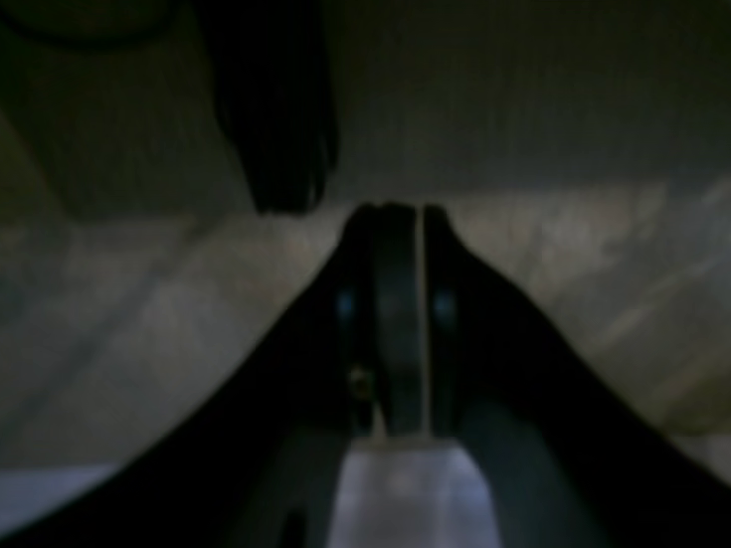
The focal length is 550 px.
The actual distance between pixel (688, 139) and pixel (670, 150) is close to 0.9 in.
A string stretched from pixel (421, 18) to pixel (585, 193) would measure 12.4 in.
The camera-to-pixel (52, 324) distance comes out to 36.9 in.
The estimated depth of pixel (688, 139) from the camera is 25.5 in.
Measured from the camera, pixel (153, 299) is 35.1 in away.
